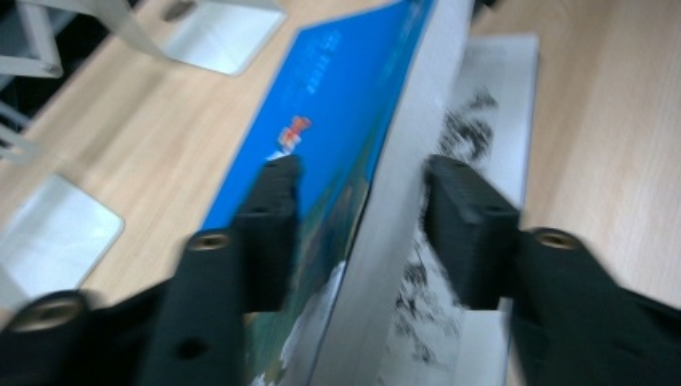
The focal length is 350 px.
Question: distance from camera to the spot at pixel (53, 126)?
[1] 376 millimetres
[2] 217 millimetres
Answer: 1

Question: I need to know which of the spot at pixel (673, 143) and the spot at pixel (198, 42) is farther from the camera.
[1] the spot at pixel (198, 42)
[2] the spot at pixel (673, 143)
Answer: 1

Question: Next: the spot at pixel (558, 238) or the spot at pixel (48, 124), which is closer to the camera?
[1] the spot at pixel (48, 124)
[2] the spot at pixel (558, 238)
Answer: 2

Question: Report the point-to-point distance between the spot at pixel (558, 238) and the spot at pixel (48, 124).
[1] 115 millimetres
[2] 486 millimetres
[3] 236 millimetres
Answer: 2

